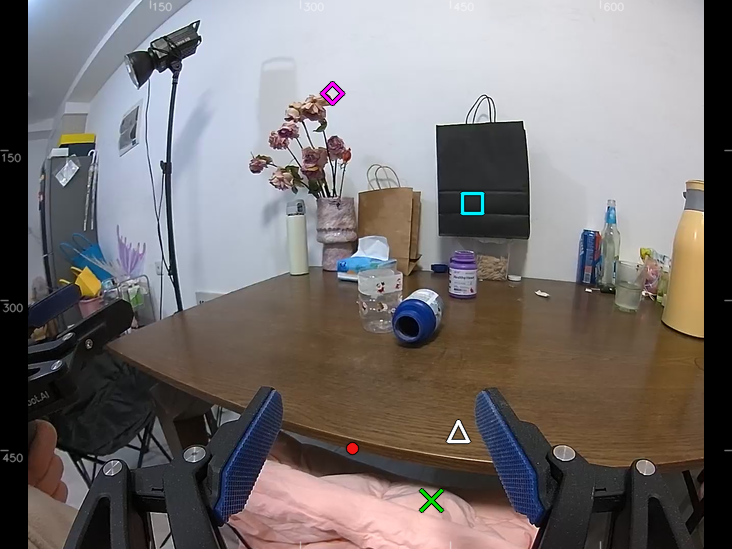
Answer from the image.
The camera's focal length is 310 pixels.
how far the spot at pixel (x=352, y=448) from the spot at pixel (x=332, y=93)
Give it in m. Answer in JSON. {"answer_m": 1.13}
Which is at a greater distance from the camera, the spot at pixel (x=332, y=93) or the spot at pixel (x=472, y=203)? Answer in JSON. {"answer": "spot at pixel (x=332, y=93)"}
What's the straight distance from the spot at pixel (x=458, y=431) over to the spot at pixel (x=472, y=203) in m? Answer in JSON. {"answer_m": 0.68}
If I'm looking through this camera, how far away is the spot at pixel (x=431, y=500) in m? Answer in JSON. {"answer_m": 0.23}
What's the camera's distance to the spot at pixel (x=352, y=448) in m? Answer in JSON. {"answer_m": 0.24}
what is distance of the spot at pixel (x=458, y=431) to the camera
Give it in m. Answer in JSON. {"answer_m": 0.24}
